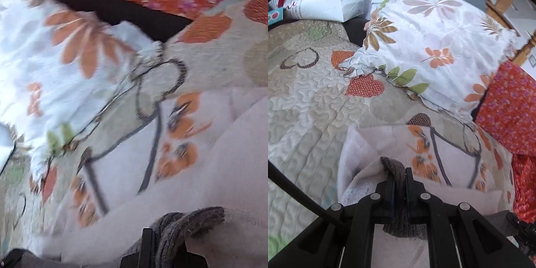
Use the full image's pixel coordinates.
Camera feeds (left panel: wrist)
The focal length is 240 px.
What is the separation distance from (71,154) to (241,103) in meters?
0.37

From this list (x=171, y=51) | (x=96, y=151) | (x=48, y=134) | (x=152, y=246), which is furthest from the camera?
(x=48, y=134)

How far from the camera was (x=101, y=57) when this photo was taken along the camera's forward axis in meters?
0.39

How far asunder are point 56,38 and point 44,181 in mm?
338

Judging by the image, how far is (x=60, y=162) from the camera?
20.07 inches

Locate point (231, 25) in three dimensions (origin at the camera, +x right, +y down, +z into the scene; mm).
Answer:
(128, -155, 281)

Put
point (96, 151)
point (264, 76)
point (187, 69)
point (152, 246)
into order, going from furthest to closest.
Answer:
point (96, 151) → point (187, 69) → point (264, 76) → point (152, 246)

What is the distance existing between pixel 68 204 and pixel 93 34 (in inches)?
12.13

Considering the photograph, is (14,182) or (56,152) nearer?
(56,152)

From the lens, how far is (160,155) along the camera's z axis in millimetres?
259

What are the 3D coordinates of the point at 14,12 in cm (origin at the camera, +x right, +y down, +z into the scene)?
(-22.5, -23.5, 35.5)

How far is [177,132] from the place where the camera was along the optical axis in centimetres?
25.4

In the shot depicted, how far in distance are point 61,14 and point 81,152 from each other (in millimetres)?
265

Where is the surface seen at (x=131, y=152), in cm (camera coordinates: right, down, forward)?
(-0.4, 2.4, 31.1)

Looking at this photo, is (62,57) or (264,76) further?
(62,57)

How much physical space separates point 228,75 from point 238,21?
100 mm

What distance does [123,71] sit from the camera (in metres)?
0.41

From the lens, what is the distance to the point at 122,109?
1.297 ft

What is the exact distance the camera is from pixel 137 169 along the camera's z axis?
0.925 feet

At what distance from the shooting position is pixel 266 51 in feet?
0.71

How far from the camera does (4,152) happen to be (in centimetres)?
73.3

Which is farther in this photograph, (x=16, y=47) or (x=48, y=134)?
(x=48, y=134)

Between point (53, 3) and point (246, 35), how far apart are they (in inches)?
12.59
